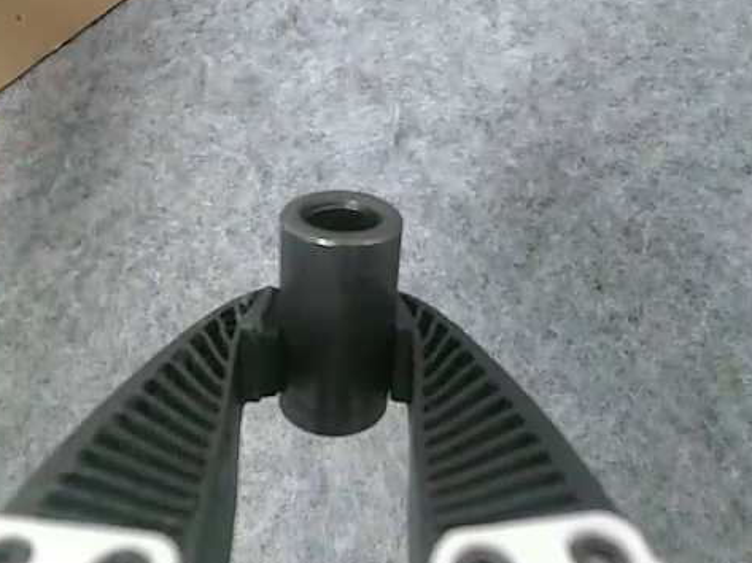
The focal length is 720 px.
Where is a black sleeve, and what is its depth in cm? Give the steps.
Location: (339, 306)
Endpoints: (327, 434), (345, 191)
Size in pixels = sqrt((345 - 327)**2 + (434 - 191)**2) = 244 px
Actual size ~ 4.3 cm
Depth = focal length * actual size / size in pixels = 720 * 4.3 / 244 = 12.7 cm
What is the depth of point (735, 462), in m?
0.191
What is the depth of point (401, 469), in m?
0.212
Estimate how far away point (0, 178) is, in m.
0.291
